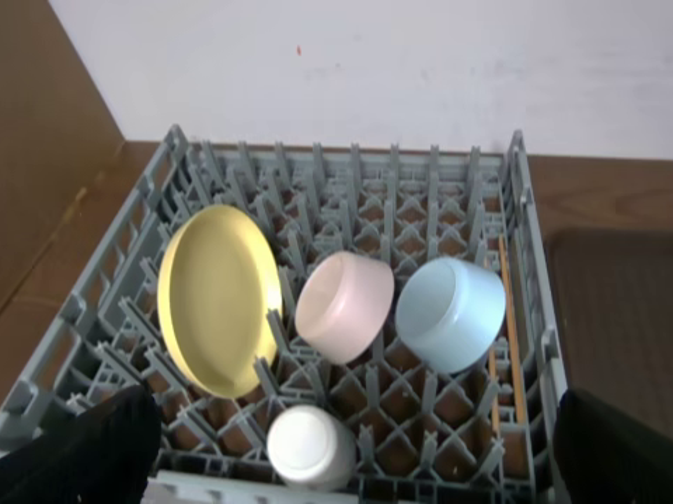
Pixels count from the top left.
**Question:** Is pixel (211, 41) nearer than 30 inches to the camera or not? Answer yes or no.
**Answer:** Yes.

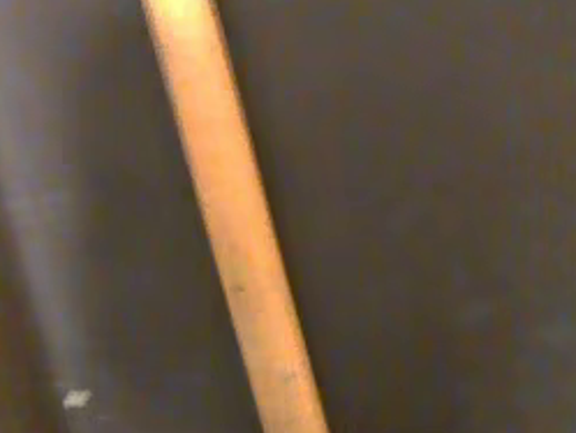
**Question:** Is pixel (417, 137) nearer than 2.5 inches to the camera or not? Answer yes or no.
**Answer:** No.

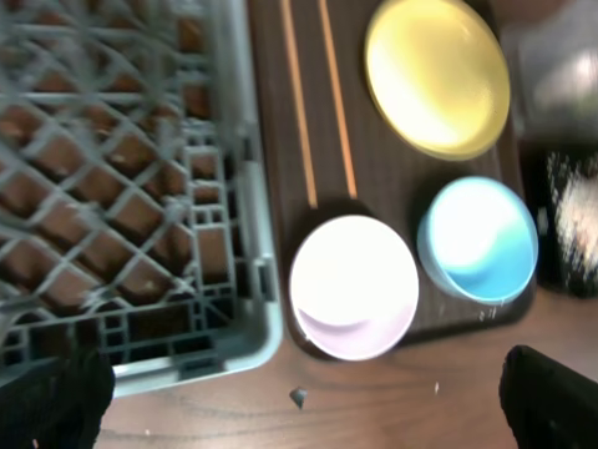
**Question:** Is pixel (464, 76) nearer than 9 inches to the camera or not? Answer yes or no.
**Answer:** No.

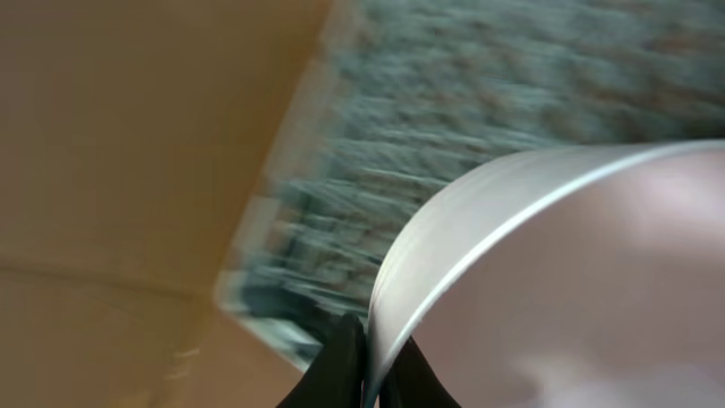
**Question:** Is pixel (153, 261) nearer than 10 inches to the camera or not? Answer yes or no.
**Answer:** No.

